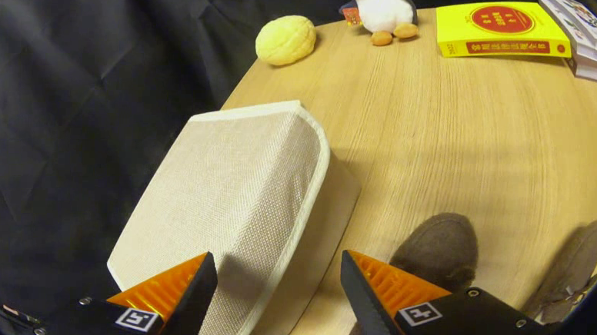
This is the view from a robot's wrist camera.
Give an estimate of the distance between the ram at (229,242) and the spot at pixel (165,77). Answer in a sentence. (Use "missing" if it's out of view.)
missing
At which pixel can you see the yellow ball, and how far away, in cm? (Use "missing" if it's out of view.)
(285,39), 52.1cm
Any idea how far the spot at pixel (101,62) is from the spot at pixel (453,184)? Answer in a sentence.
A string stretched from the spot at pixel (101,62) to the spot at pixel (453,184) would measure 105.4cm.
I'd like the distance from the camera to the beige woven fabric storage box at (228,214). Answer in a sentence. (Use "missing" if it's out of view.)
The beige woven fabric storage box at (228,214) lies at roughly 17.2cm from the camera.
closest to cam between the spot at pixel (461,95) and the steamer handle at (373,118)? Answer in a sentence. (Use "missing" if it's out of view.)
missing
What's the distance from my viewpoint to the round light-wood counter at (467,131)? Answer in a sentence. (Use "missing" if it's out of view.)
The depth of the round light-wood counter at (467,131) is 28.1cm.
